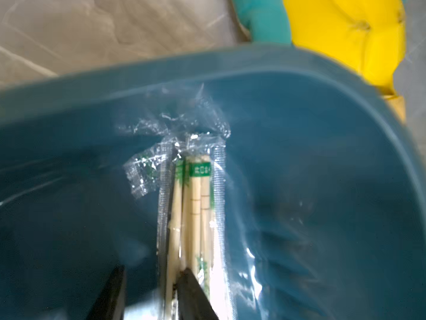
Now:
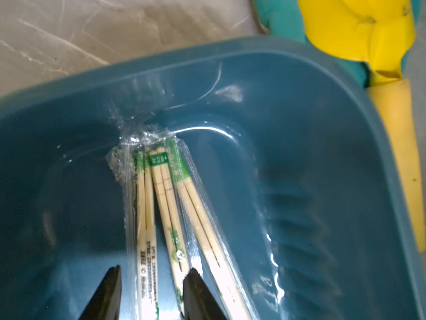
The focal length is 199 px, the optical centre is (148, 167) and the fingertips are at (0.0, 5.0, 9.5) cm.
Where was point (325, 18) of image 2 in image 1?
[314, 21]
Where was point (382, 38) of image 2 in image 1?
[376, 48]
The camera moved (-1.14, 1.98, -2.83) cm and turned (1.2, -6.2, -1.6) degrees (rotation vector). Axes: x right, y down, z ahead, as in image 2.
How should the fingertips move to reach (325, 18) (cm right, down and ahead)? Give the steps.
In image 1: (314, 21)
Lens distortion: small
Without the rotation = (314, 21) rotated by (-1.2, 6.2, 1.6) degrees = (356, 18)
Parallax in x = 356 − 325 = 31 px
Pixels from centre = 356 − 148 = 208 px
Depth = (focal length × move right − pixels from centre × move ahead) ÷ parallax = (199 × (-1.14) − 208 × (-2.83)) ÷ 31 = (-226.86 − (-588.64)) ÷ 31 = 361.78 ÷ 31 = 11.7 cm
Right of the camera ≈ 10.5 cm
Down from the camera ≈ -8.2 cm
From the fingertips = (right, down, depth) − fingertips = (10.5, -8.2, 11.7) − (0.0, 5.0, 9.5) = (10.5, -13.2, 2.2) cm
Would the fingertips close on that exact spot? no
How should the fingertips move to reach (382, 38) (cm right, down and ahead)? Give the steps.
In image 1: (376, 48)
Lens distortion: small
Without the rotation = (376, 48) rotated by (-1.2, 6.2, 1.6) degrees = (433, 44)
Parallax in x = 433 − 382 = 51 px
Pixels from centre = 433 − 148 = 285 px
Depth = (focal length × move right − pixels from centre × move ahead) ÷ parallax = (199 × (-1.14) − 285 × (-2.83)) ÷ 51 = (-226.86 − (-806.55)) ÷ 51 = 579.69 ÷ 51 = 11.4 cm
Right of the camera ≈ 13.5 cm
Down from the camera ≈ -7.0 cm
From the fingertips = (right, down, depth) − fingertips = (13.5, -7.0, 11.4) − (0.0, 5.0, 9.5) = (13.5, -12.0, 1.9) cm
Would the fingertips close on that exact spot? no
